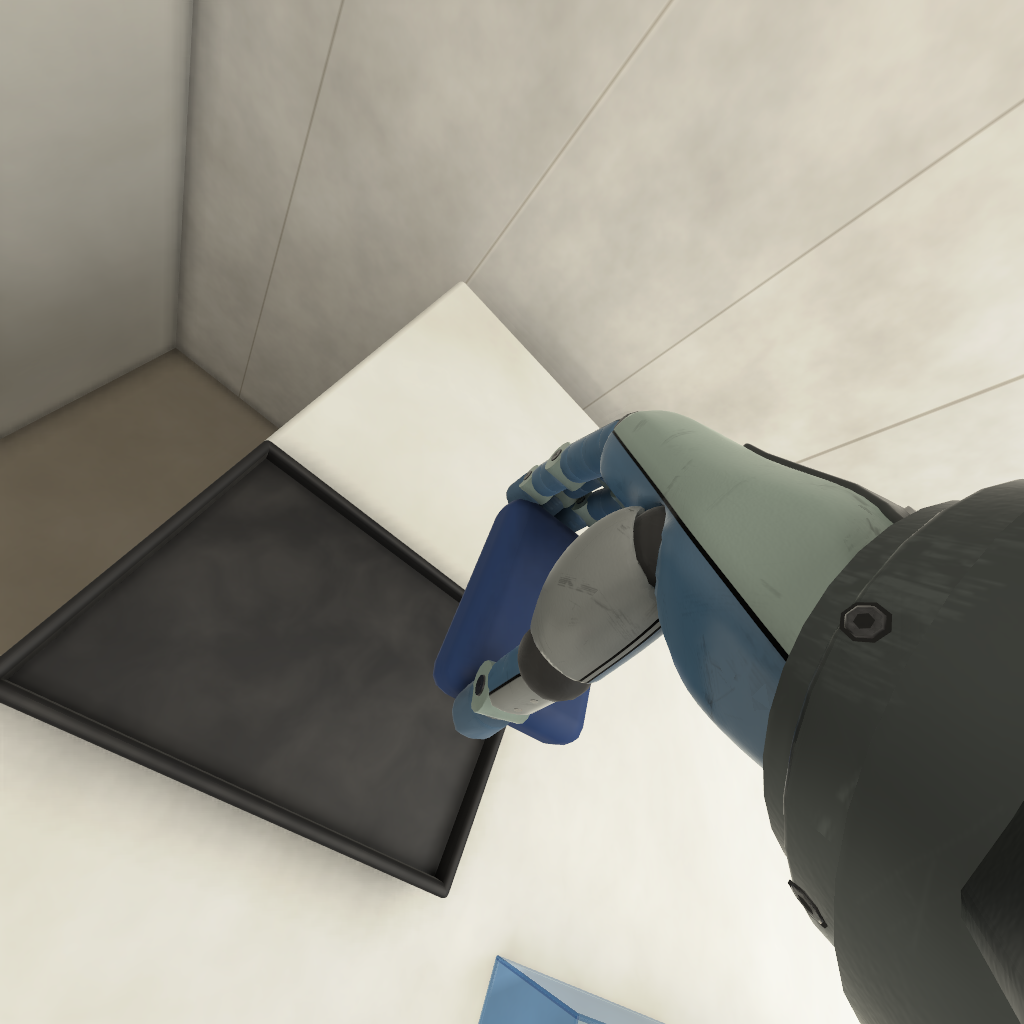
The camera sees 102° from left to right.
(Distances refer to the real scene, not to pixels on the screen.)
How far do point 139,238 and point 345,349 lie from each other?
378mm

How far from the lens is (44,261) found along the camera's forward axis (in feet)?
2.096

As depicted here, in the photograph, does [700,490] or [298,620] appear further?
[298,620]

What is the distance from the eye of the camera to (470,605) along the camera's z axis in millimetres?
144

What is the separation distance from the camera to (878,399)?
1.970ft

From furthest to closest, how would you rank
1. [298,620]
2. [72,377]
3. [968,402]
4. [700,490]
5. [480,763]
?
[72,377]
[968,402]
[480,763]
[298,620]
[700,490]

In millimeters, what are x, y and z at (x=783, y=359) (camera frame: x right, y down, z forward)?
(400, -225, 607)

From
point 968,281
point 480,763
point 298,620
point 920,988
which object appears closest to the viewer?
point 920,988

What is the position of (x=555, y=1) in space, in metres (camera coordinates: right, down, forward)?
(0.047, -0.548, 0.441)

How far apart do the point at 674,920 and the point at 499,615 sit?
1.798ft

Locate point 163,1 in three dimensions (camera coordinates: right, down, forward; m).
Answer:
(-0.444, -0.650, 0.524)

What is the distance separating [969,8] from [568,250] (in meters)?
0.405

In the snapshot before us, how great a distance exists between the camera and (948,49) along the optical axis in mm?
380

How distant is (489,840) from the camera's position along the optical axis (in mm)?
358

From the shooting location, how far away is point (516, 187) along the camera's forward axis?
0.571 meters

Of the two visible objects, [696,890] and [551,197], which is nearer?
[696,890]

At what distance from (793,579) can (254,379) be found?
4.181 feet

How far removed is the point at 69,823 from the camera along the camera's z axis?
224 mm

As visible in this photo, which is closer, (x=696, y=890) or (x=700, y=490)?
(x=700, y=490)

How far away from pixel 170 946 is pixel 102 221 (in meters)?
0.963

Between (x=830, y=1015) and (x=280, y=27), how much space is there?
1.507 m

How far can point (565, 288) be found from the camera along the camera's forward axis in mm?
642

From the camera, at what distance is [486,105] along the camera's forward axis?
20.52 inches
